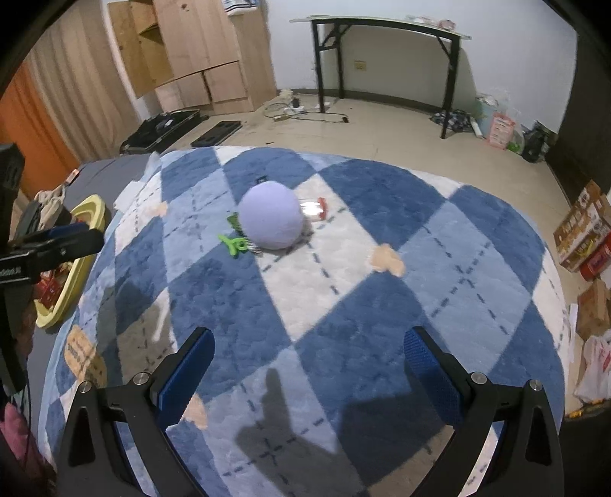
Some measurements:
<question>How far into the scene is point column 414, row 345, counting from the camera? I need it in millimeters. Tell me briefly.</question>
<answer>Its depth is about 97 mm.</answer>
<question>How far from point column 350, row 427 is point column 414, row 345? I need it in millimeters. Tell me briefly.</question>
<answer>Estimated: 89 mm.</answer>
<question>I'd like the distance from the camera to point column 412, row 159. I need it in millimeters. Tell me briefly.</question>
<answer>Depth: 1126 mm.</answer>
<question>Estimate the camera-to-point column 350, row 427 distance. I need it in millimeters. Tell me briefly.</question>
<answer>Estimated at 137 mm.</answer>
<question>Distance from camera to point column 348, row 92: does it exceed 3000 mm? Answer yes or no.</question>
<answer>no</answer>
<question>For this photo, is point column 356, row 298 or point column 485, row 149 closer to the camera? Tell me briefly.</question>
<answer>Point column 356, row 298 sits closer.</answer>
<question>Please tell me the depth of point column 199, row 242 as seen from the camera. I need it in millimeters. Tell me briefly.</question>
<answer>Roughly 247 mm.</answer>
